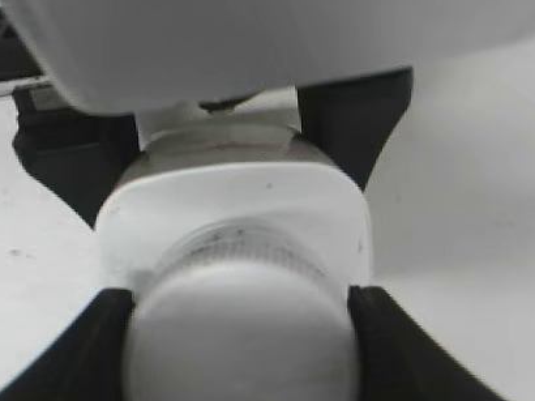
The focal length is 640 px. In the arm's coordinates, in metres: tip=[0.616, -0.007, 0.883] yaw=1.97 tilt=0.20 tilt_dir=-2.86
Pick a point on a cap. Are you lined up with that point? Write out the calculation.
Cap: pixel (242, 384)
Where the gripper would land: (242, 335)
Error right in the picture ~ -0.001 m
Error up in the picture ~ 0.001 m
Picture right, in the arm's axes = (cos(yaw), sin(yaw)) = (cos(1.97), sin(1.97)) = (-0.389, 0.921)
Picture up, in the arm's axes = (-sin(yaw), cos(yaw)) = (-0.921, -0.389)
Move = error right * picture right + error up * picture up = -0.001 * (-0.389, 0.921) + 0.001 * (-0.921, -0.389) = (-0.001, -0.001) m
New position = tip + move = (0.616, -0.007) + (-0.001, -0.001) = (0.615, -0.008) m
Length of the move = sqrt((-0.001)**2 + (-0.001)**2) = 0.001 m
Lined up (within 0.02 m)? 0.001 < 0.02, so yes
